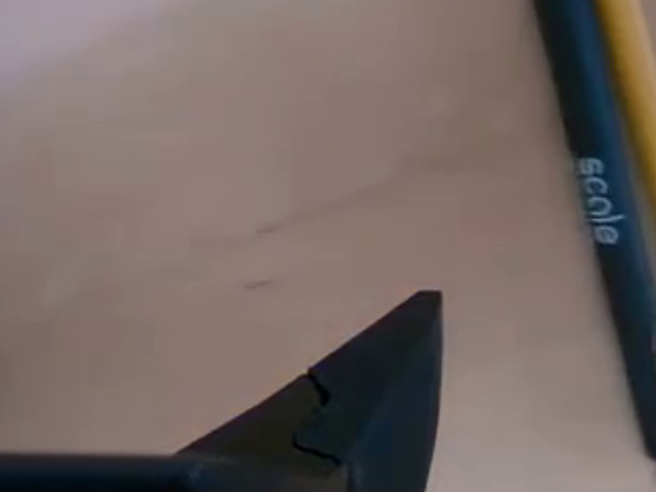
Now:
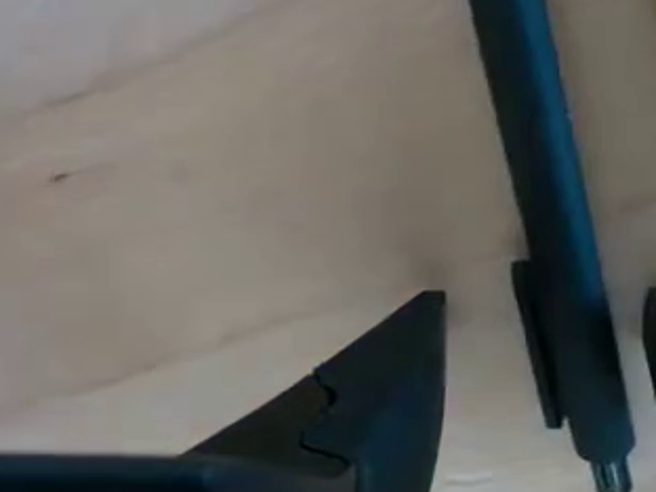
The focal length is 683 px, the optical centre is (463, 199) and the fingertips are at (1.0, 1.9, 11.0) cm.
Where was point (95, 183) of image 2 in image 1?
[282, 289]
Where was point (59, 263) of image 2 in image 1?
[247, 344]
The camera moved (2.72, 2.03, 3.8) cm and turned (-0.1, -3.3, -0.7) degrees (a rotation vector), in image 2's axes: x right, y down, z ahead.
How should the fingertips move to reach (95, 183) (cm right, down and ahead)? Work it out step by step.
In image 1: (282, 289)
Lens distortion: small
Without the rotation = (282, 289) rotated by (0.1, 3.3, 0.7) degrees = (322, 285)
Parallax in x = 322 - 95 = 227 px
Pixels from centre = 322 - 463 = -141 px
Depth = (focal length * move right - pixels from centre * move ahead) / parallax = (683 * 2.72 - (-141) * 3.8) / 227 = (1857.76 - (-535.8)) / 227 = 2393.56 / 227 = 10.5 cm
Right of the camera = (x - centre x) * depth / focal length = (95 - 463) * 10.5 / 683 = -5.7 cm
Down from the camera = (y - centre y) * depth / focal length = (183 - 199) * 10.5 / 683 = -0.2 cm
Offset = (right, down, depth) - fingertips = (-5.7, -0.2, 10.5) - (1.0, 1.9, 11.0) = (-6.7, -2.1, -0.5) cm
Between the fingers? no
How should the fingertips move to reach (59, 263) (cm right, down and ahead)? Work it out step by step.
In image 1: (247, 344)
Lens distortion: small
Without the rotation = (247, 344) rotated by (0.1, 3.3, 0.7) degrees = (288, 338)
Parallax in x = 288 - 59 = 229 px
Pixels from centre = 288 - 463 = -175 px
Depth = (focal length * move right - pixels from centre * move ahead) / parallax = (683 * 2.72 - (-175) * 3.8) / 229 = (1857.76 - (-665)) / 229 = 2522.76 / 229 = 11.0 cm
Right of the camera = (x - centre x) * depth / focal length = (59 - 463) * 11.0 / 683 = -6.5 cm
Down from the camera = (y - centre y) * depth / focal length = (263 - 199) * 11.0 / 683 = 1.0 cm
Offset = (right, down, depth) - fingertips = (-6.5, 1.0, 11.0) - (1.0, 1.9, 11.0) = (-7.5, -0.9, 0.0) cm
Between the fingers? no
